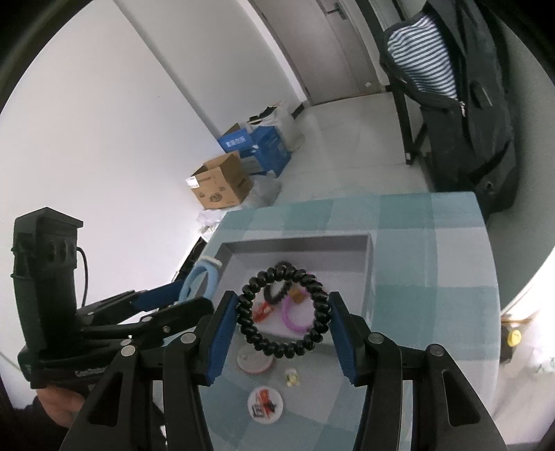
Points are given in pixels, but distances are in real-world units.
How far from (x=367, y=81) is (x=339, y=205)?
2.174 meters

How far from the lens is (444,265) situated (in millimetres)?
173

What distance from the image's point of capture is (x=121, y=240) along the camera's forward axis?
0.800 meters

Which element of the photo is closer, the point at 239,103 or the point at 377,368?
the point at 377,368

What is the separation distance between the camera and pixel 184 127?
3.268 feet

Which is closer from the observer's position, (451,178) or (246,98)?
(451,178)

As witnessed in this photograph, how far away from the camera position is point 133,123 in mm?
751

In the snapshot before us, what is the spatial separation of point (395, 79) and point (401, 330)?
29.5 cm

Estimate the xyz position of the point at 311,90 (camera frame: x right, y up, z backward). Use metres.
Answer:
(0.309, 1.672, -1.933)

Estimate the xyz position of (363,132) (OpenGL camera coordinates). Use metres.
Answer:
(0.539, 0.729, -1.241)

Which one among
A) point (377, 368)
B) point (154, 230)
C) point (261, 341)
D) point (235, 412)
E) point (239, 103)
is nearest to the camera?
point (377, 368)

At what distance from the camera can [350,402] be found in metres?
0.139

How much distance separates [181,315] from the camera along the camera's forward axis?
0.121m

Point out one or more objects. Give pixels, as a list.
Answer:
- black coil hair tie (277, 345)

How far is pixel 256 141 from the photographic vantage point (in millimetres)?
1145

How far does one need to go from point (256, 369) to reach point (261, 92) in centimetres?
196.3

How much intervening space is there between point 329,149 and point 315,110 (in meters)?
1.017

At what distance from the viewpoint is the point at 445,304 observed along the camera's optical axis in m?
0.151
